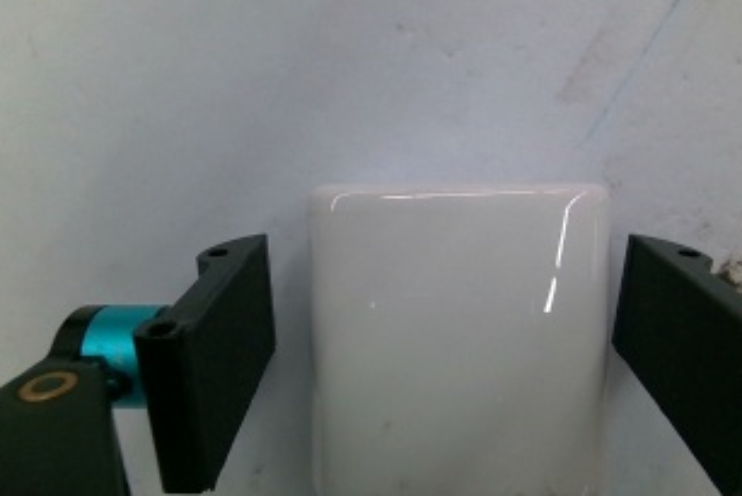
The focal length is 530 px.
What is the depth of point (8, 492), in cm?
4.7
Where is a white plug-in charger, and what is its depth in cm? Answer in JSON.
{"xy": [460, 269], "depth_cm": 7.9}
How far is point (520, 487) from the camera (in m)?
0.079
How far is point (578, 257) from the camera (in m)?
0.079
